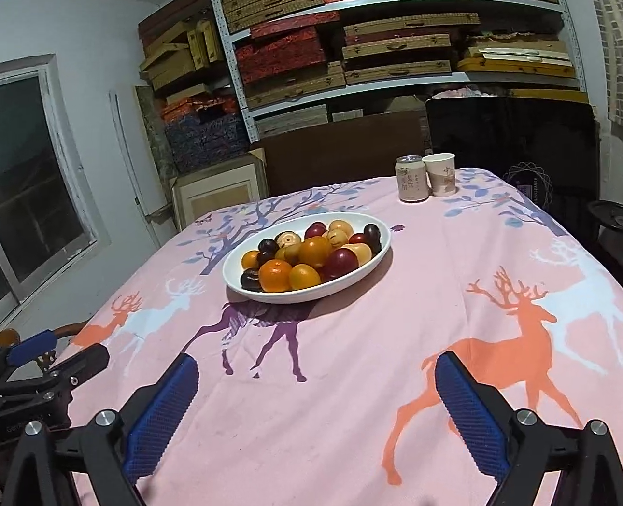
1. If I drew a straight line from the can near (411, 179) to the paper cup near (442, 174), how long would it be in cm? Round it. Tell me briefly.
That's roughly 7 centimetres.
2. Along the viewing direction, how far away is the can near (411, 179) in cm? Round it. Tell me briefly.
Its depth is about 57 centimetres.
3. whether the paper cup near (442, 174) is farther from the viewer than the surface at (395, 96)
Reply YES or NO.
NO.
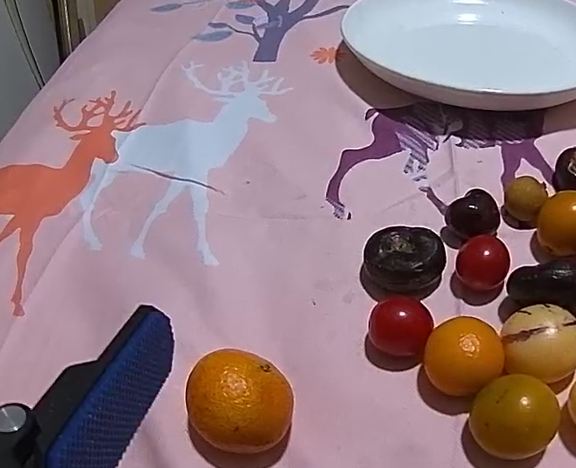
4. If I drew a straight line from the pink tablecloth near (239, 221) to the surface at (349, 374), how long would it be in cm? Round it. Tell me briefly.
That's roughly 13 centimetres.
5. Along the viewing direction, how far away is the surface at (451, 455) in cm? Round it. Tell me briefly.
Its depth is about 20 centimetres.
6. whether the surface at (374, 301) is farther from the viewer than the pink tablecloth near (239, 221)
Reply YES or NO.
NO.
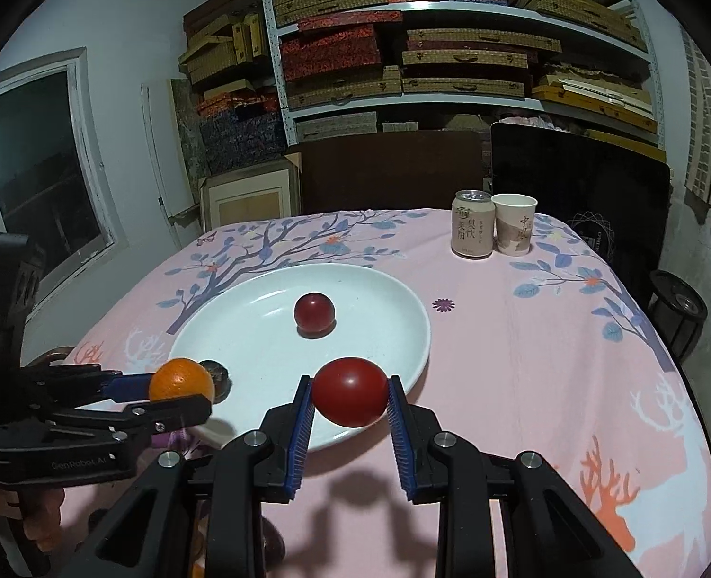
7. If I drew a straight line from the paper cup near (514, 223) to the red tomato near (351, 392), how long would it be in cm? Round it. Tell me briefly.
That's roughly 37 centimetres.
8. Along the viewing direction, how far away is the paper cup near (514, 223) in cm? Round it. Tell me briefly.
Its depth is about 37 centimetres.
9. whether the drink can near (473, 223) is farther from the viewer than the surface at (303, 546)
Reply YES or NO.
YES.
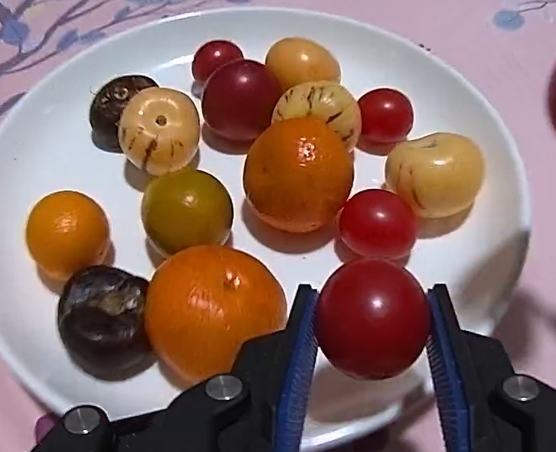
10. If I drew a straight line from the surface at (147, 358) to the small red tomato near (372, 319), how long would it be in cm? Round it. Tell me briefly.
That's roughly 10 centimetres.
11. Along the viewing direction, how far away is the small red tomato near (372, 319) in cm? Round it. Tell me briefly.
Its depth is about 10 centimetres.
12. whether the white oval plate near (70, 147) is farther from the viewer than the surface at (324, 340)
Reply YES or NO.
YES.
